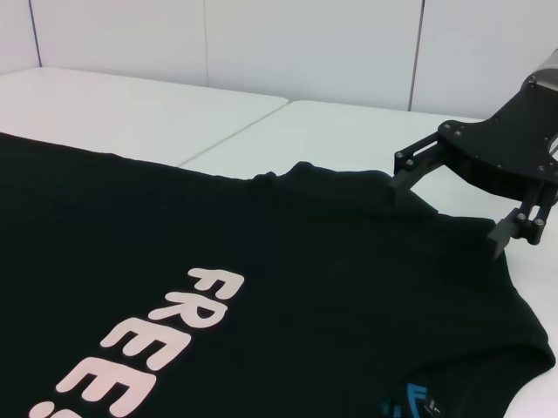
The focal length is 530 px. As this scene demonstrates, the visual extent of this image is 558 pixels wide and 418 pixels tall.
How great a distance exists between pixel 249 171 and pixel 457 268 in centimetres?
27.0

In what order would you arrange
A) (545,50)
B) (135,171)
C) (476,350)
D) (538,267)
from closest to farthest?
(476,350)
(538,267)
(135,171)
(545,50)

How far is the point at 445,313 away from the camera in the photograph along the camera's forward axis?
36.5 centimetres

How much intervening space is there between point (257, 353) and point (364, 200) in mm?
238

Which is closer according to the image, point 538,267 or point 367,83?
point 538,267

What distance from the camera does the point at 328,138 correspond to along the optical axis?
0.712m

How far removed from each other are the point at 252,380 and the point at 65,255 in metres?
0.211

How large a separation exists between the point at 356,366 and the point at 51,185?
39.0cm

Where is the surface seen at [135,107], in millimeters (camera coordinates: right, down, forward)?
(-214, -163, 830)

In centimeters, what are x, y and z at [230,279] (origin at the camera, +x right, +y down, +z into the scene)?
(-3.2, 5.1, 39.8)

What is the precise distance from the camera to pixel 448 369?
316mm

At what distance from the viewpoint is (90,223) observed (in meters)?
0.485

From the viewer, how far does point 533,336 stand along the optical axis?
0.341 m

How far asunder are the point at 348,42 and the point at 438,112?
0.586ft

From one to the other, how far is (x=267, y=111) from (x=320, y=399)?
1.924 ft

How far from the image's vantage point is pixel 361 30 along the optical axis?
0.825m

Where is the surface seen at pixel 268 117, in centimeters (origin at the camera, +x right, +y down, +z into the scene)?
(-0.6, -14.3, 80.1)

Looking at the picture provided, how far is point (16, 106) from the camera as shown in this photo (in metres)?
0.820

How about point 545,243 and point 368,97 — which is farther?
point 368,97

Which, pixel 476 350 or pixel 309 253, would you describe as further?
pixel 309 253

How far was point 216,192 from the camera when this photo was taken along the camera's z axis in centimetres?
53.9

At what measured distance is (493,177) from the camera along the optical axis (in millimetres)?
369

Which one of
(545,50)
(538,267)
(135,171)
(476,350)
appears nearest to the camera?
(476,350)
